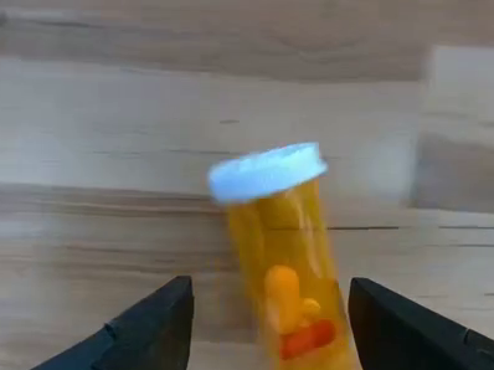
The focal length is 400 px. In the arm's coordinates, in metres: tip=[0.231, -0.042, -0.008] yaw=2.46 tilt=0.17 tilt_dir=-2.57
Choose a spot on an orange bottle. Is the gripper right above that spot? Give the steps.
Orange bottle: pixel (284, 273)
Spot straight below the gripper: (279, 297)
Offset right in the picture ≈ 0.001 m
Offset up in the picture ≈ 0.008 m
Picture right, in the arm's axes = (cos(yaw), sin(yaw)) = (cos(2.46), sin(2.46)) = (-0.777, 0.630)
Picture up, in the arm's axes = (-sin(yaw), cos(yaw)) = (-0.630, -0.777)
Move = offset right × picture right + offset up × picture up = 0.001 × (-0.777, 0.630) + 0.008 × (-0.630, -0.777) = (-0.006, -0.006) m
Target = tip + move = (0.231, -0.042) + (-0.006, -0.006) = (0.225, -0.048) m
Distance to move = √((-0.006)² + (-0.006)²) = 0.008 m
Lined up (within 0.02 m)? 0.008 < 0.02, so yes
